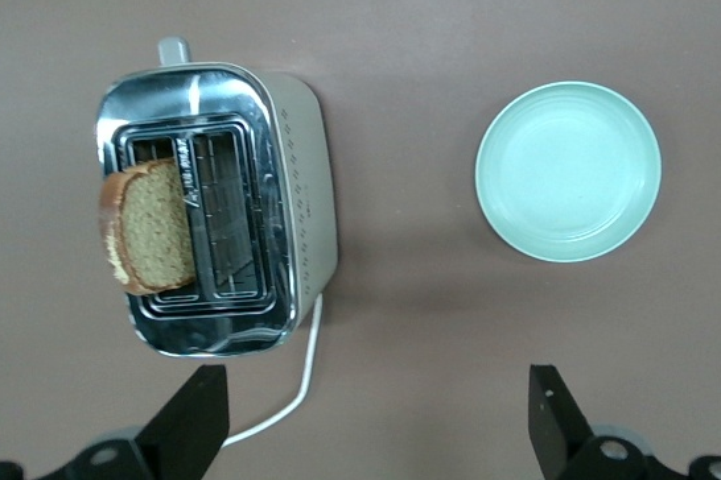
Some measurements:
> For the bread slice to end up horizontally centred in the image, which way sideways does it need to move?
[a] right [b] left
[a] right
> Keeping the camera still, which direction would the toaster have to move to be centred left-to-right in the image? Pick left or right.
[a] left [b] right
[b] right
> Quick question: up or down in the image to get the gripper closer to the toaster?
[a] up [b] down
[a] up
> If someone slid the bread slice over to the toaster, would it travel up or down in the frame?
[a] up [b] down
[a] up
